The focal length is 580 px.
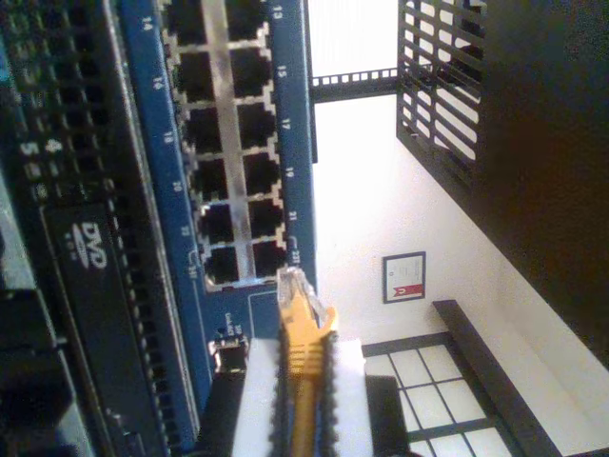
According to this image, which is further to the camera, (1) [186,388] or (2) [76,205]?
(1) [186,388]

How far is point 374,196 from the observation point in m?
4.057

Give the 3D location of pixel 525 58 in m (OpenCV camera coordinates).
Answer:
(0.128, -0.100, 0.349)

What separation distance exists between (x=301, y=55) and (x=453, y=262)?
14.893 feet

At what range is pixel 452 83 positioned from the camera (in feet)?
1.581

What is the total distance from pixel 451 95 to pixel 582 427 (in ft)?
12.943

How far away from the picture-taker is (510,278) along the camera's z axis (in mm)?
4583

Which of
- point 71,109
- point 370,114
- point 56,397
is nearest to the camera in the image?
point 71,109

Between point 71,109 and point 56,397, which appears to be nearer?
point 71,109

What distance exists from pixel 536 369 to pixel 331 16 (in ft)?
9.098

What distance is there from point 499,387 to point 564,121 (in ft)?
13.095

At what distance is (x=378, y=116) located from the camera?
12.402ft

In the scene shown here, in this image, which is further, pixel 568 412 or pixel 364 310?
pixel 364 310

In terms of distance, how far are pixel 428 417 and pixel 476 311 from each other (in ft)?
4.128

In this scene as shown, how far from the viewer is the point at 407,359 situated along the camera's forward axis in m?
4.179

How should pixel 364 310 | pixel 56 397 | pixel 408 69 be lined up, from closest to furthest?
1. pixel 56 397
2. pixel 408 69
3. pixel 364 310

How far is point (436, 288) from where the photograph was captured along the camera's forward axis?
15.296 feet

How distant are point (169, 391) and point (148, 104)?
93 mm

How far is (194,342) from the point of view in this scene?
0.634ft

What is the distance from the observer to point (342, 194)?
4005mm

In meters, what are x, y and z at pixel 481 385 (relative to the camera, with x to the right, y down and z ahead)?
(1.164, 1.091, 4.011)

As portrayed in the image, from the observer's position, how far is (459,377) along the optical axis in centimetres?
406.3

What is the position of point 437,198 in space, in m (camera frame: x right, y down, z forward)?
(0.901, -0.200, 4.163)
